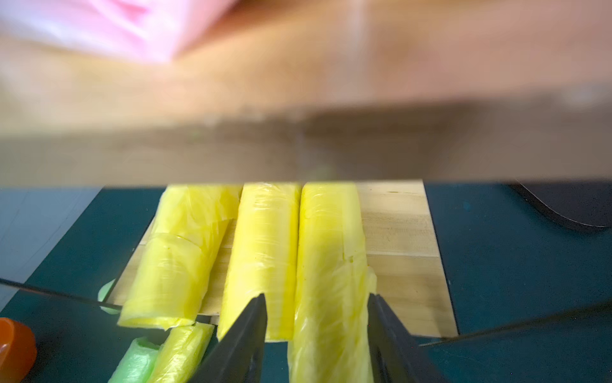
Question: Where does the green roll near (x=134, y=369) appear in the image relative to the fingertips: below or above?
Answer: The green roll near (x=134, y=369) appears below the fingertips in the image.

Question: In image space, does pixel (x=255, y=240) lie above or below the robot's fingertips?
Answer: In the picture, pixel (x=255, y=240) is above the robot's fingertips.

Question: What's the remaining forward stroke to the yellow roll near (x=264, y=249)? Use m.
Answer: 0.054 m.

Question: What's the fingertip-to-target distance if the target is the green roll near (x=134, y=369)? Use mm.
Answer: Around 344 mm, I'd say.

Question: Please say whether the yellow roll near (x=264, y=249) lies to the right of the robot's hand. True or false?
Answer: False.

